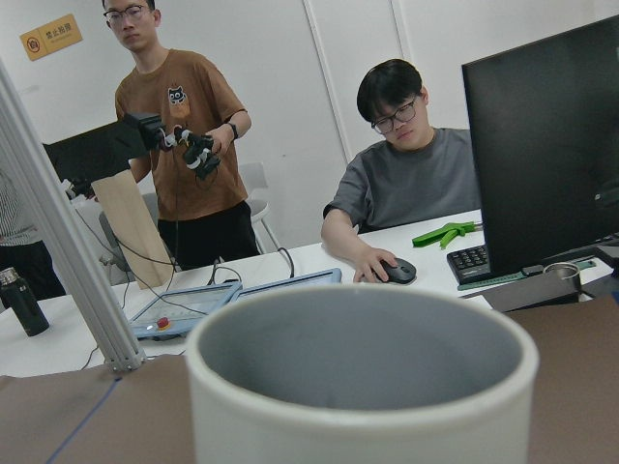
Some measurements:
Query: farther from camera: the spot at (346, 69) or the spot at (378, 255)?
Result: The spot at (346, 69)
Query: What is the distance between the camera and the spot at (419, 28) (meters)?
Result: ~2.229 metres
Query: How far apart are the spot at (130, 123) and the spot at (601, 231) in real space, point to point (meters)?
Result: ~1.204 metres
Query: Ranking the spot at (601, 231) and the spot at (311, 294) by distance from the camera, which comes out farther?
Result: The spot at (601, 231)
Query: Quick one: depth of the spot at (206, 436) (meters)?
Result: ~0.099 metres
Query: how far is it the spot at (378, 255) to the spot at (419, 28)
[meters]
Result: ~1.624 metres
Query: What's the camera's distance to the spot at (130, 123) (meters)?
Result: ~1.314 metres
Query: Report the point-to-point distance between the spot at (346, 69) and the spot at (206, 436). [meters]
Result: ~2.452 metres
